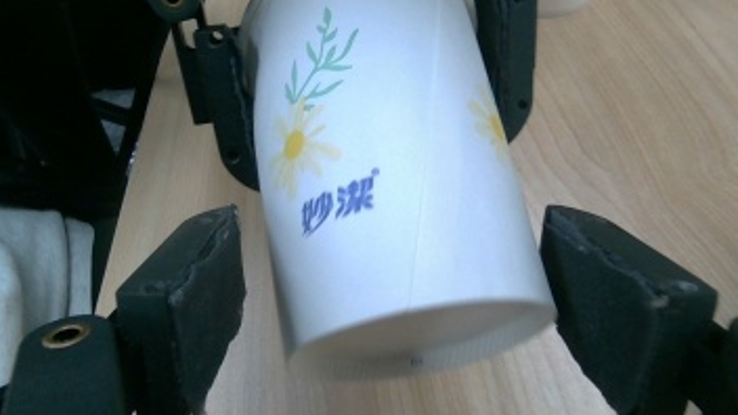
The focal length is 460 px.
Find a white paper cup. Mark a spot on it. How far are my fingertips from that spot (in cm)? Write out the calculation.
Where the fingertips would meet: at (389, 238), depth ≈ 11.2 cm
White paper cup: at (397, 170), depth ≈ 6.9 cm
Ahead = object depth − fingertip depth = 6.9 − 11.2 = -4.3 cm
Right of the fingertips ≈ -0.2 cm
Down from the fingertips ≈ -1.3 cm
Total distance = √(ahead² + right² + down²) = √((-4.3)² + (-0.2)² + (-1.3)²) = 4.5 cm
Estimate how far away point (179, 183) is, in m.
0.269
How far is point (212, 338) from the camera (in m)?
0.077
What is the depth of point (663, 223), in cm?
18.9
